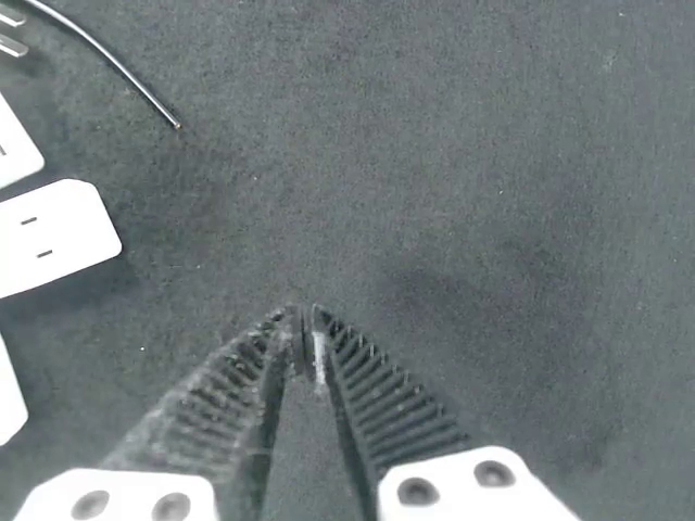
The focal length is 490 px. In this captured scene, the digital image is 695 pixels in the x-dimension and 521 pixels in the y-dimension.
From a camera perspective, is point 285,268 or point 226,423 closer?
point 226,423

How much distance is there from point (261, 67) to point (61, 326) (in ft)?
0.420

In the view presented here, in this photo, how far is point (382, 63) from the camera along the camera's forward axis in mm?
216

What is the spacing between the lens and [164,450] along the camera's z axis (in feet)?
0.273

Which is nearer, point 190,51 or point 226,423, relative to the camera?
point 226,423

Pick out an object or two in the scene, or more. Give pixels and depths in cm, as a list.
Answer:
- outlet socket (54,234): 16.9 cm

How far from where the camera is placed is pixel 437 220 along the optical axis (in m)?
0.224

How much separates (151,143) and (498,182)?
0.153 meters

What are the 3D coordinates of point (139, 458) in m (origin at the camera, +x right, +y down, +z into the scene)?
(-0.033, 0.034, 0.082)

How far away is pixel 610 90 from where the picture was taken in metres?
0.244

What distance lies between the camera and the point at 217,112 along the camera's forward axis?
0.199m

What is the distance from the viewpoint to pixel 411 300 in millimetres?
222

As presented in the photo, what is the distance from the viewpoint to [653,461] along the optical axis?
25.7cm

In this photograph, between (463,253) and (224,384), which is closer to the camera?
(224,384)

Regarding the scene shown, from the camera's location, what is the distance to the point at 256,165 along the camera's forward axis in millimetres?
204

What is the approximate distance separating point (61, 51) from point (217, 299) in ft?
0.361

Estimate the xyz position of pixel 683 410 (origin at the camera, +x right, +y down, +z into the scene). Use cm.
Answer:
(18.2, 8.4, 26.1)

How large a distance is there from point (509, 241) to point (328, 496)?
14.1 centimetres
